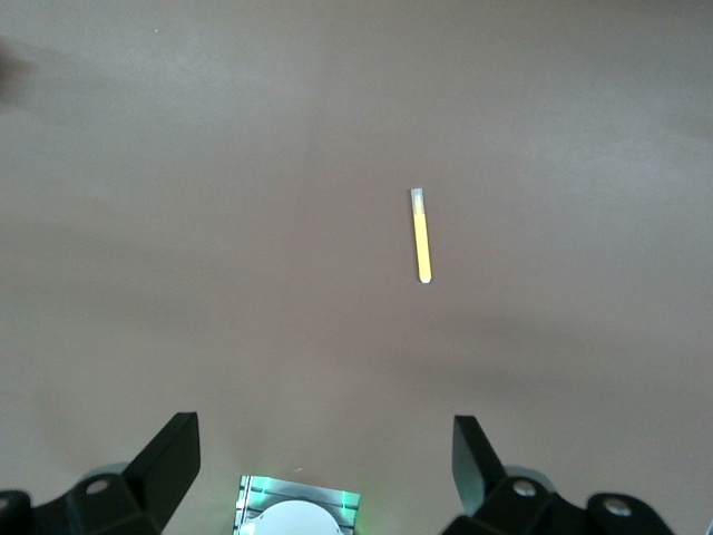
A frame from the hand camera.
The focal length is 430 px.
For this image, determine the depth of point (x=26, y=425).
about 0.671 meters
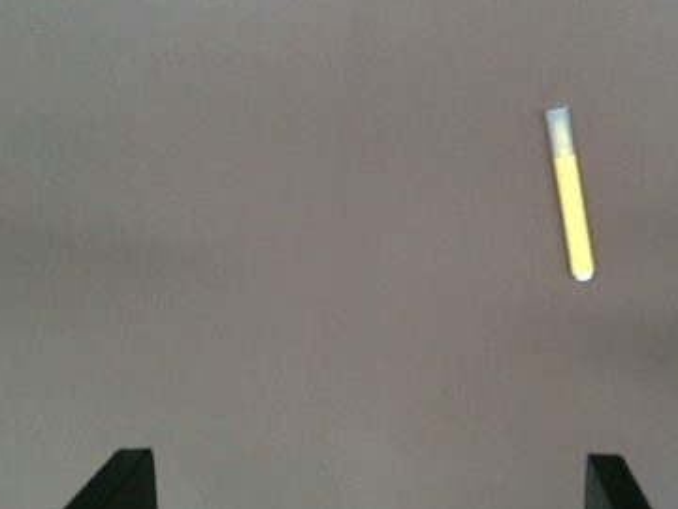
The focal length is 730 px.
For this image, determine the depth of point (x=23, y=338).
about 0.656 meters
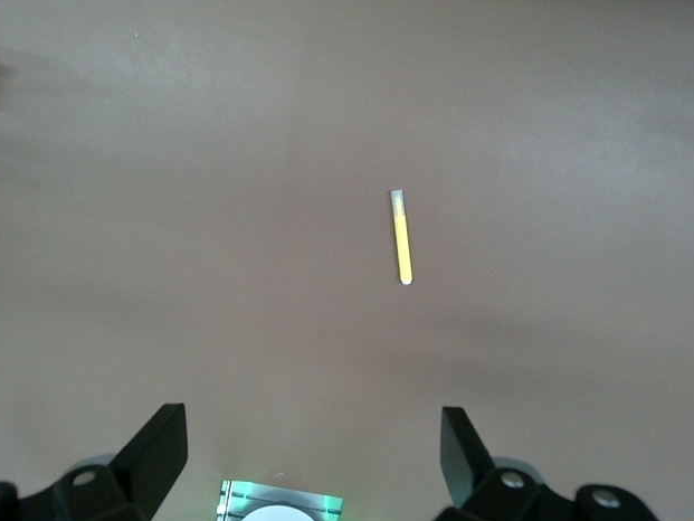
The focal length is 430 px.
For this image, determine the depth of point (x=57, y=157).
about 0.585 meters
